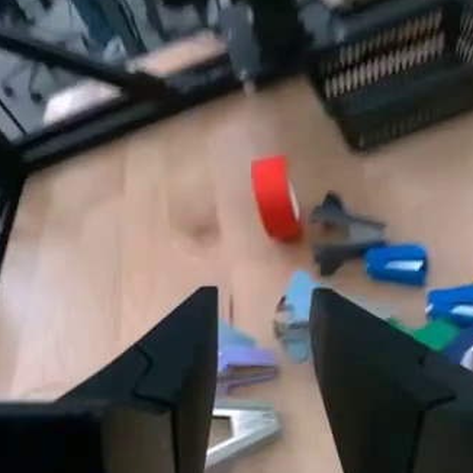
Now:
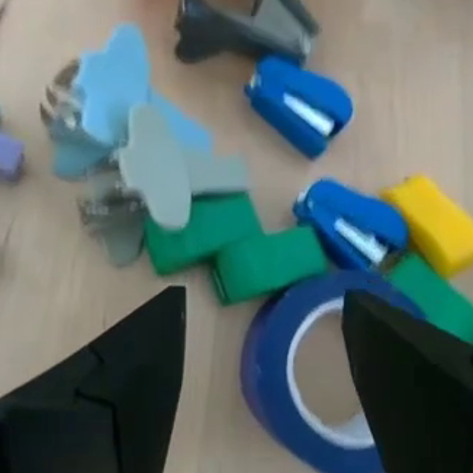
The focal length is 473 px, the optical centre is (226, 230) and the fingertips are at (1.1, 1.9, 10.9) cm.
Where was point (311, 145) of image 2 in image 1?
[415, 278]
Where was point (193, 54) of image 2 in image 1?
[330, 270]
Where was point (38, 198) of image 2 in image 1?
[290, 378]
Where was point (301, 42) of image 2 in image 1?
[380, 235]
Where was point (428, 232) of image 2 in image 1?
out of view
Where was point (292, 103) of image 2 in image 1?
[392, 265]
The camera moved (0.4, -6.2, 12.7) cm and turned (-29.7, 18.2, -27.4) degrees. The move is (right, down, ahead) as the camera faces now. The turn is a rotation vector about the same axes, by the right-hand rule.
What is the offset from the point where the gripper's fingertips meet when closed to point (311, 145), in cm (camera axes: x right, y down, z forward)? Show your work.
In image 1: (415, 278)
Lens distortion: small
With the camera's turn undone = (415, 278) rotated by (29.7, -18.2, 27.4) degrees = (280, 82)
Disparity in y = 82 - 145 = -63 px
Pixels from centre = 82 - 230 = -148 px
Depth = (focal length × move down - pixels from centre × move ahead) / disparity = (473 × (-6.2) - (-148) × 12.7) / (-63) = (-2932.6 - (-1879.6)) / (-63) = -1053 / (-63) = 16.7 cm
Right of the camera = (x - centre x) × depth / focal length = (311 - 226) × 16.7 / 473 = 3.0 cm
Down from the camera = (y - centre y) × depth / focal length = (145 - 230) × 16.7 / 473 = -3.0 cm
From the fingertips = (right, down, depth) - fingertips = (3.0, -3.0, 16.7) - (1.1, 1.9, 10.9) = (1.9, -4.9, 5.8) cm
Between the fingers? no
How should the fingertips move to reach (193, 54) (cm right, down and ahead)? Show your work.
In image 1: (330, 270)
Lens distortion: small
With the camera's turn undone = (330, 270) rotated by (29.7, -18.2, 27.4) degrees = (213, 31)
Disparity in y = 31 - 54 = -23 px
Pixels from centre = 31 - 230 = -199 px
Depth = (focal length × move down - pixels from centre × move ahead) / disparity = (473 × (-6.2) - (-199) × 12.7) / (-23) = (-2932.6 - (-2527.3)) / (-23) = -405.3 / (-23) = 17.6 cm
Right of the camera = (x - centre x) × depth / focal length = (193 - 226) × 17.6 / 473 = -1.2 cm
Down from the camera = (y - centre y) × depth / focal length = (54 - 230) × 17.6 / 473 = -6.5 cm
From the fingertips = (right, down, depth) - fingertips = (-1.2, -6.5, 17.6) - (1.1, 1.9, 10.9) = (-2.3, -8.4, 6.7) cm
Between the fingers? no
